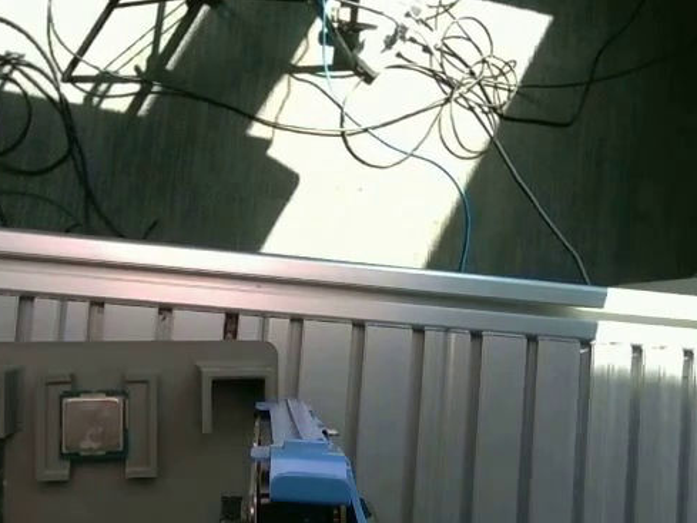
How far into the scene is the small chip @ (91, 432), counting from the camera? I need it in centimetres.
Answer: 30.8 centimetres
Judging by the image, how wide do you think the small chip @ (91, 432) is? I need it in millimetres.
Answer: 33 millimetres
